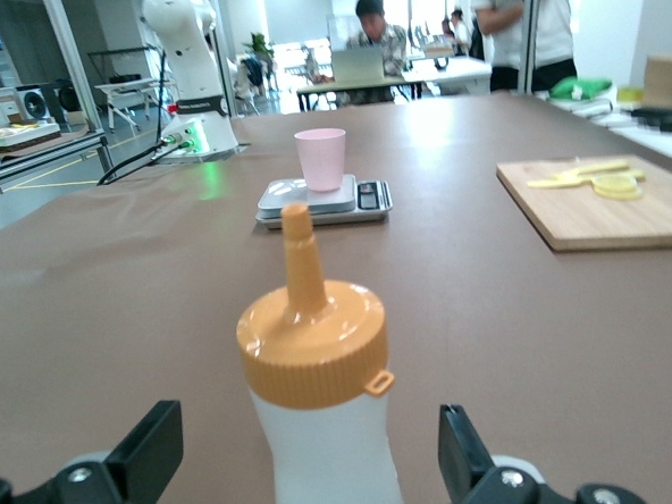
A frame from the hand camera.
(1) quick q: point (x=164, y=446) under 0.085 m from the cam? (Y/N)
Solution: N
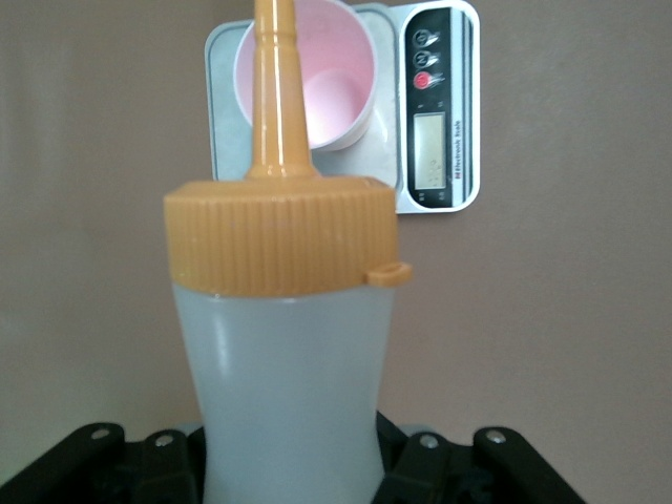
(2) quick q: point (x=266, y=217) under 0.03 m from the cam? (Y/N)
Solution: N
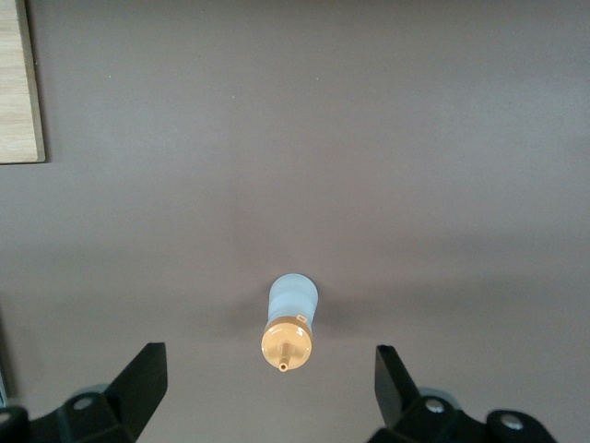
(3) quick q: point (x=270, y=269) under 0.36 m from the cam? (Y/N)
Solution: N
